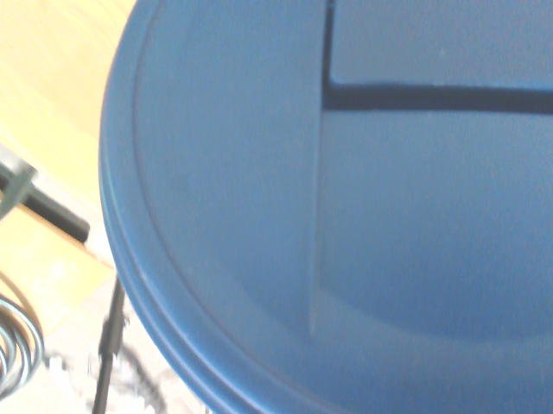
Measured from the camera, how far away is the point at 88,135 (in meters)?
0.390

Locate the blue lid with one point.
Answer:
(346, 216)
